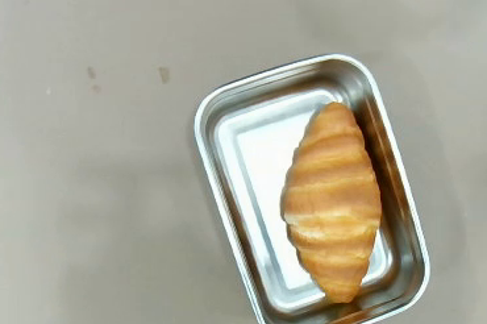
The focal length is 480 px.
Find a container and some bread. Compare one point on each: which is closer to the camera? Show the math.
Container: pixel (252, 121), depth ≈ 35.6 cm
Bread: pixel (331, 195), depth ≈ 32.2 cm
Comparison: 32.2 < 35.6
Closer: bread
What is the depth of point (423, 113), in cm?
35.9
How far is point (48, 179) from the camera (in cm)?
35.8
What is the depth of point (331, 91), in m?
0.35
